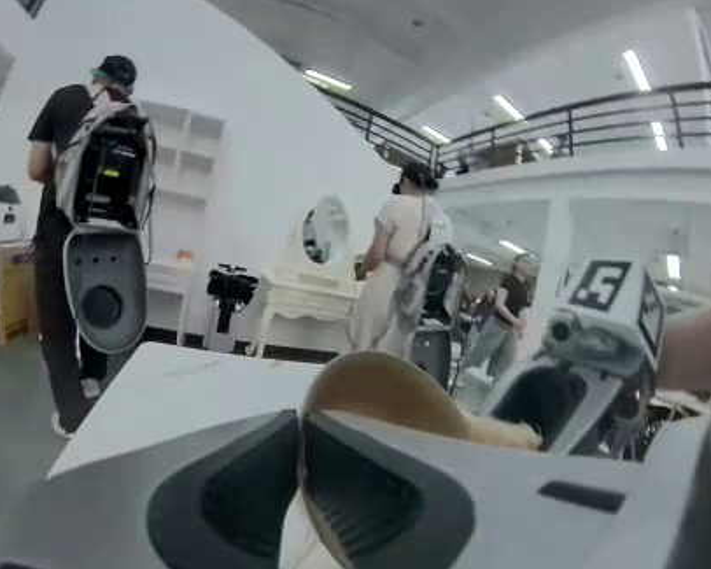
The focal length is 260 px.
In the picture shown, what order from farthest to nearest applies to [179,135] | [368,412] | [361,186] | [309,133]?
[361,186] > [309,133] > [179,135] > [368,412]

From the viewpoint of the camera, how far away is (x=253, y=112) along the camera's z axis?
190.4cm

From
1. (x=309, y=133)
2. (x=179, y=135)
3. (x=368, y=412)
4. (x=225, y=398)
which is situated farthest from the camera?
(x=309, y=133)

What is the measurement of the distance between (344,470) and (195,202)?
7.343ft

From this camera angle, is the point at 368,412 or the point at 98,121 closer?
the point at 368,412

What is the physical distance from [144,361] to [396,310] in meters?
1.15

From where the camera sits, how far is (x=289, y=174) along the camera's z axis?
2.19m

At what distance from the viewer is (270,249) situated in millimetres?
2218

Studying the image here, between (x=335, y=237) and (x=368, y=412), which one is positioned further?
(x=335, y=237)

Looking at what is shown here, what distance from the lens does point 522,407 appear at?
20.5 cm

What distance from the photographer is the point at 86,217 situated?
1.853 feet

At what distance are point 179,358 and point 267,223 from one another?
190.0 cm

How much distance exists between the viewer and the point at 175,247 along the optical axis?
1.76m

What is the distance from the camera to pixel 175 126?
1.58 metres

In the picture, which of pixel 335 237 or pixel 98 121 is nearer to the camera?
pixel 98 121

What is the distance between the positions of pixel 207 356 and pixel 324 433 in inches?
20.20

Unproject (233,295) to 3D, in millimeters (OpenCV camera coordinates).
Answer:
(-903, 79, 1826)

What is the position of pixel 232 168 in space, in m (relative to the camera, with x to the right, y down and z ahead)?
(-0.981, -0.965, 1.901)

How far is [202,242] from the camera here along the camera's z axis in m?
1.87

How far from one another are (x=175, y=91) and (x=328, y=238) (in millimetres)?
1871

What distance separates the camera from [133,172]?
66.9cm

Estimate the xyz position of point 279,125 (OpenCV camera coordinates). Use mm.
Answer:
(-624, -1422, 2057)

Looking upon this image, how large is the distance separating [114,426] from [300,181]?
2344mm
